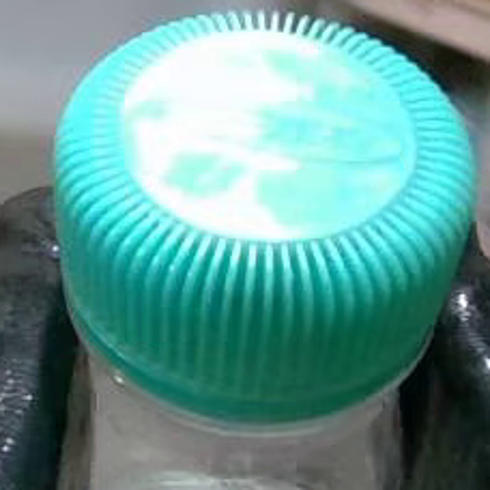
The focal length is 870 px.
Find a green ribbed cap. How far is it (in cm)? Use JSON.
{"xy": [267, 170], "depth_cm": 6.5}
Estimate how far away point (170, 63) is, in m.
0.07
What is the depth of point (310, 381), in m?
0.06
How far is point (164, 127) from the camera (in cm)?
6.8
